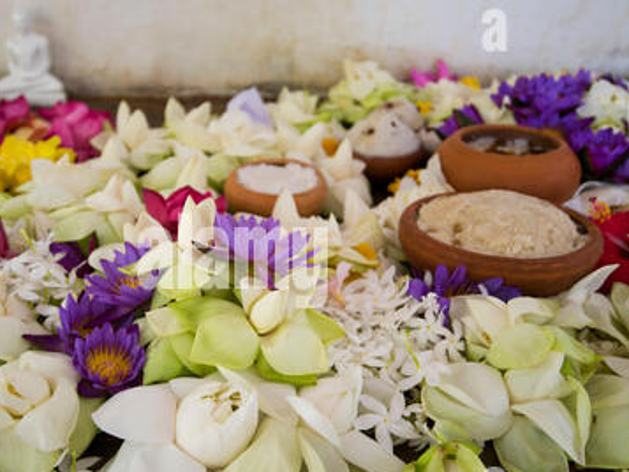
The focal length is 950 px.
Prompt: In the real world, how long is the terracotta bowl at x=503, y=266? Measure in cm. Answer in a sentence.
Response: The physical length of the terracotta bowl at x=503, y=266 comes to roughly 11.6 cm.

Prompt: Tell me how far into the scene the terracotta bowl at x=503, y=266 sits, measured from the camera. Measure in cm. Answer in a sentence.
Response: The distance between the lens and the terracotta bowl at x=503, y=266 is 57.0 cm.

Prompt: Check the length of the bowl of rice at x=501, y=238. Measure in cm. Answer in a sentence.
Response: The object referred to as the bowl of rice at x=501, y=238 is roughly 12.6 cm long.

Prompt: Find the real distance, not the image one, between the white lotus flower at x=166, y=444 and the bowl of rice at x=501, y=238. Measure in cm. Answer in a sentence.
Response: Between the white lotus flower at x=166, y=444 and the bowl of rice at x=501, y=238, the distance is 24.6 cm.

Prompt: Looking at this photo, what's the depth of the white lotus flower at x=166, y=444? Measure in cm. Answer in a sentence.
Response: The distance from the camera to the white lotus flower at x=166, y=444 comes out to 49.8 cm.

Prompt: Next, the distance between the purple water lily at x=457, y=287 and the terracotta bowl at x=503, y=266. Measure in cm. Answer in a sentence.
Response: The 3D distance between the purple water lily at x=457, y=287 and the terracotta bowl at x=503, y=266 comes to 3.0 cm.

